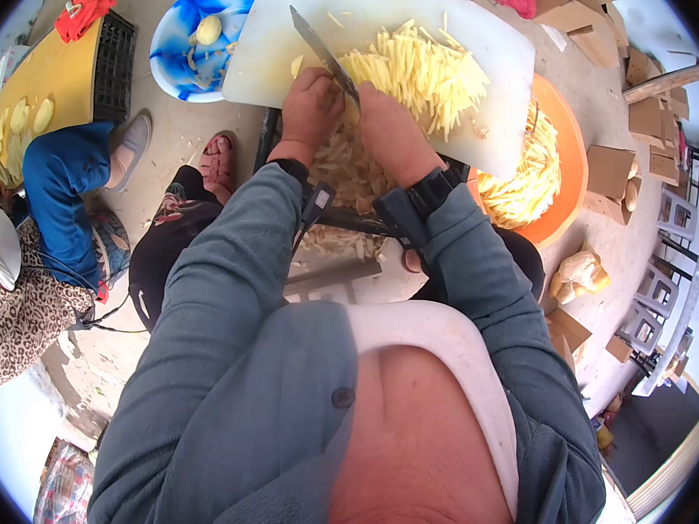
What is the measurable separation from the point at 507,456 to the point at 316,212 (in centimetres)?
33.5

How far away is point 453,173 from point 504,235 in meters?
0.130

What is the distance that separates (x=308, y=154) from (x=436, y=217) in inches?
7.61

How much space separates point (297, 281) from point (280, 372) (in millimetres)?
605

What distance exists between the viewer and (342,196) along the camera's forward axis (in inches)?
20.99

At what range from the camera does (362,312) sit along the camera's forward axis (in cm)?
22.2

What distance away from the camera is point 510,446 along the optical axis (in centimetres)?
12.5

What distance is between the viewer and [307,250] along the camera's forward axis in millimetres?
730

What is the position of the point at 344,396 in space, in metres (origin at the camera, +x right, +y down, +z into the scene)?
(-0.003, 0.082, 0.148)

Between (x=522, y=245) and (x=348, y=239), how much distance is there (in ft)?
1.565

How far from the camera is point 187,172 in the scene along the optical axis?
0.401 meters

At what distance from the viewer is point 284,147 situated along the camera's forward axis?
1.088ft

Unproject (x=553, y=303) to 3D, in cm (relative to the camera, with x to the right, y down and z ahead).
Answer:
(98.4, 20.6, 100.6)

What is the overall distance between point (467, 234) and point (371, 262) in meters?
0.511

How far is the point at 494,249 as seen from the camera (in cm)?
26.2

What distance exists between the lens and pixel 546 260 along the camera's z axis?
90.1cm

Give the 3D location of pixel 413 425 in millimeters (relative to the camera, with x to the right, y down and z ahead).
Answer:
(46, 116, 162)

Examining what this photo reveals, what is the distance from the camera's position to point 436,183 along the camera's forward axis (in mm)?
263
